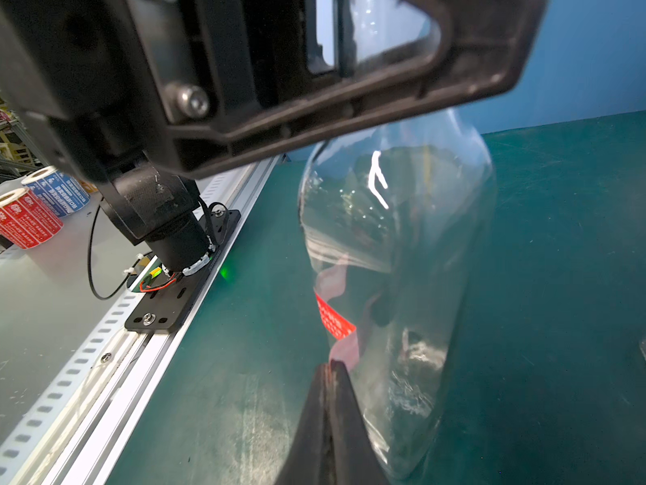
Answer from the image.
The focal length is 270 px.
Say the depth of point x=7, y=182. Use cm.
About 56.2 cm
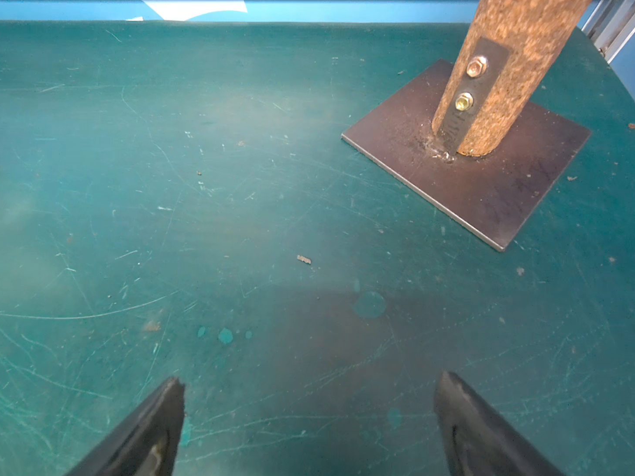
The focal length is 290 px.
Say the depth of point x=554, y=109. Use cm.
About 28.4 cm
